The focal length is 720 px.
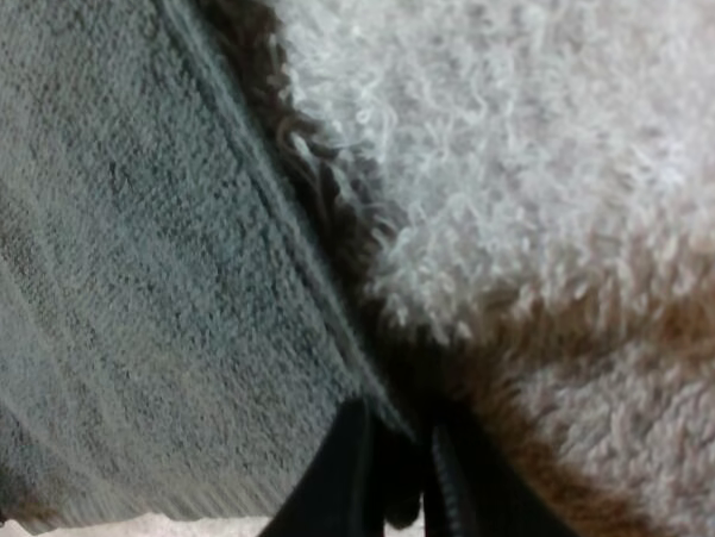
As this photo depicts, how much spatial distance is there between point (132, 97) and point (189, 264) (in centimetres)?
3.1

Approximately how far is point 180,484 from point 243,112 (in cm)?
11.9

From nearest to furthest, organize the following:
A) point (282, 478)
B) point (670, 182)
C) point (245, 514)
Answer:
point (670, 182) < point (282, 478) < point (245, 514)

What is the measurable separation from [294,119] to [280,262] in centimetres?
2.4

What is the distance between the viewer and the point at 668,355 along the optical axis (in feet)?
0.281

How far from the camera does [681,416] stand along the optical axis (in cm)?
8.7

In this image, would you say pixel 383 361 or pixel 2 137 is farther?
pixel 2 137

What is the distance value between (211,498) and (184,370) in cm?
4.8

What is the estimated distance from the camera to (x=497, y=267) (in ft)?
0.313

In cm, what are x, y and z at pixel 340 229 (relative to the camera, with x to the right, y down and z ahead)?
(-0.3, -0.6, 11.2)

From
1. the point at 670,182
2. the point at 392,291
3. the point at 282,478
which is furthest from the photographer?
the point at 282,478

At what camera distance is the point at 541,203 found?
0.290 feet

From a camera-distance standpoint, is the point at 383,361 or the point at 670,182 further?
the point at 383,361

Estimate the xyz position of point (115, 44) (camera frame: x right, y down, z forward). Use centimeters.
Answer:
(-3.9, -3.6, 12.1)

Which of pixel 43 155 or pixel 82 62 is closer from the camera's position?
pixel 82 62

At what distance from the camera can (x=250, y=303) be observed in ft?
0.421

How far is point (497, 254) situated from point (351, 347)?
3.1 centimetres

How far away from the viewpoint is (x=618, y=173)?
81 mm

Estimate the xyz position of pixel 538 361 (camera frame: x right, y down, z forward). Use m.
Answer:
(0.025, 0.013, 0.098)

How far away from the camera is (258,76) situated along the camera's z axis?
0.363ft

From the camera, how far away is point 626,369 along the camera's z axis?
90 mm

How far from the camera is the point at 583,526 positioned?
104 mm

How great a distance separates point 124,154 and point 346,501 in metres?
0.081
